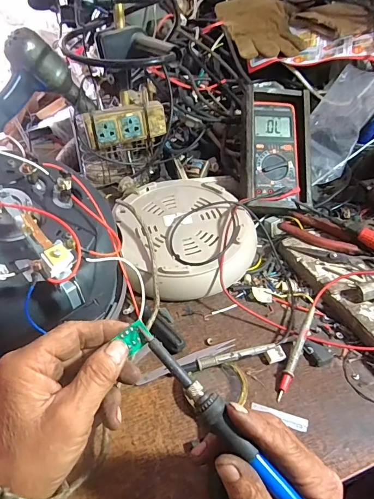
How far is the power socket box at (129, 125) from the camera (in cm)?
61.3
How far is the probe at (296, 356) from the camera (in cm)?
42.7
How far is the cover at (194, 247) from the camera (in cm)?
54.9
